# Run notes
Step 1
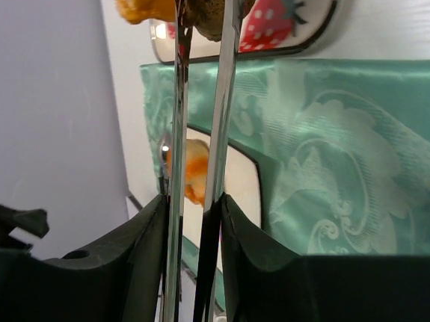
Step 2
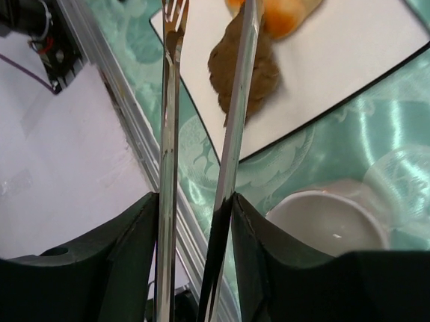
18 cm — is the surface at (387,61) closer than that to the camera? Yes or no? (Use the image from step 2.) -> no
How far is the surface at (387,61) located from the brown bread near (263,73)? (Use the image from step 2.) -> approx. 10.0 cm
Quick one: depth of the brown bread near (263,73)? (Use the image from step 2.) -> approx. 27.0 cm
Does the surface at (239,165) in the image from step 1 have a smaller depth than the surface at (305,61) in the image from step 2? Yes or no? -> no
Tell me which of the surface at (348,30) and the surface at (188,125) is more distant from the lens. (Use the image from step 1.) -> the surface at (188,125)
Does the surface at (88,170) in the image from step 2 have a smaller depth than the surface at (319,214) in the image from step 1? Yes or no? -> no
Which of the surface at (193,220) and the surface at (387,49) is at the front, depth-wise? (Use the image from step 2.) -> the surface at (387,49)
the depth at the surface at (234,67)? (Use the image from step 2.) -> approx. 26.8 cm
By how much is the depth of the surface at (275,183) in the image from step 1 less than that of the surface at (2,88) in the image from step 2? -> 32.1 cm
